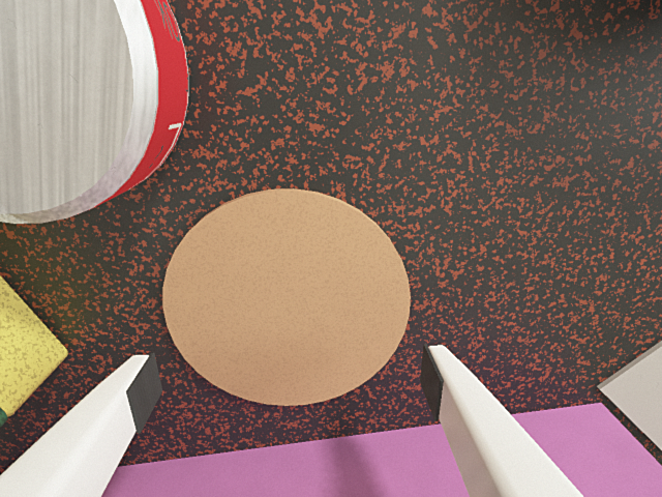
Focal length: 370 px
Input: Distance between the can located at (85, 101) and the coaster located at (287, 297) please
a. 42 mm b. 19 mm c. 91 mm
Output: c.
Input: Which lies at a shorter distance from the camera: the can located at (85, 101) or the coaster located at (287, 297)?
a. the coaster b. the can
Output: b.
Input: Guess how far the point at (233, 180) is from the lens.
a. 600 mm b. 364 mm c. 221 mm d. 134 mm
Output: d.
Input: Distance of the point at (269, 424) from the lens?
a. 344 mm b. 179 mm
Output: b.
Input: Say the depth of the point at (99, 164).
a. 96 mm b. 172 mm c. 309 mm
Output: a.
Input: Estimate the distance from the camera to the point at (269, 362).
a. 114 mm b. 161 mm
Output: b.
